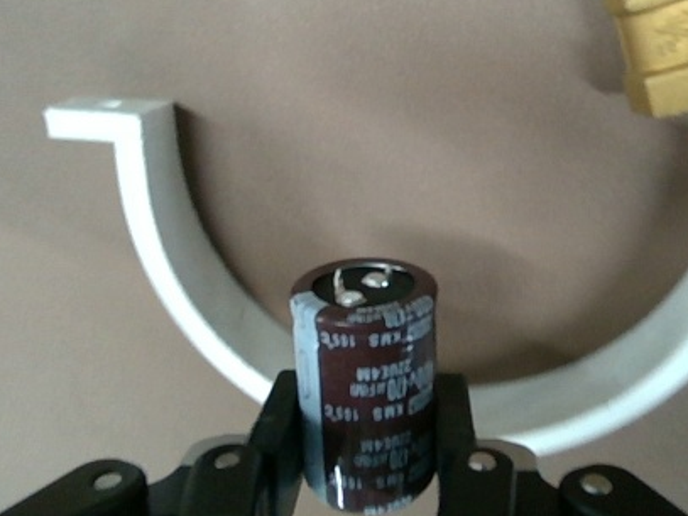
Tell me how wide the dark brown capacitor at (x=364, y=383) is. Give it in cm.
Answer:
about 2.8 cm
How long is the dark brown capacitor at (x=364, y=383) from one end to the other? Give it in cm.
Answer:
about 5.3 cm
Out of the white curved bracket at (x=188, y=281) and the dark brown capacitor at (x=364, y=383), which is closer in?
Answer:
the dark brown capacitor
